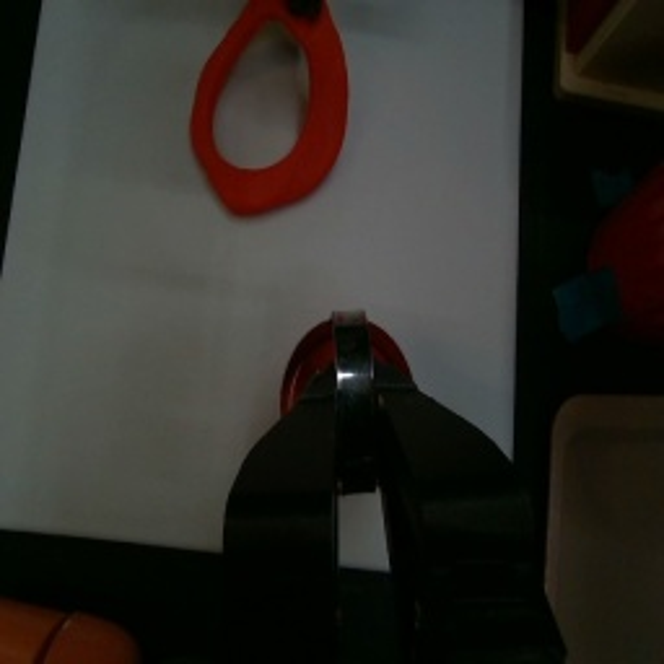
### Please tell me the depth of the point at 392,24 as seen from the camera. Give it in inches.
~9.2 in

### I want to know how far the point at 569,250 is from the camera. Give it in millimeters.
~235 mm

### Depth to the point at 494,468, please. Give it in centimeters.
~7.6 cm

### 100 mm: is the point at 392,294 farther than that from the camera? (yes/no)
Yes

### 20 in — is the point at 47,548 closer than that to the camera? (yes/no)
Yes

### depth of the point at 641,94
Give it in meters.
~0.242 m

